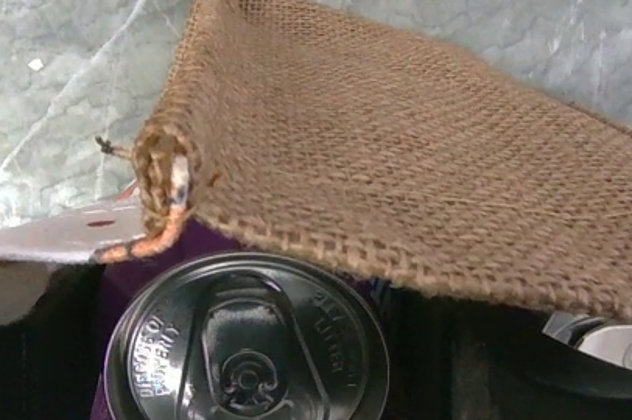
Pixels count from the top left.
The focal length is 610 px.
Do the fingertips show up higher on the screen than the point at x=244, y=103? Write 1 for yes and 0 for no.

0

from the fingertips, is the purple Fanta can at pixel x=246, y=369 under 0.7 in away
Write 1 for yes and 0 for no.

0

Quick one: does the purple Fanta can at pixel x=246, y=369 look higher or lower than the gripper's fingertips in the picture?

lower

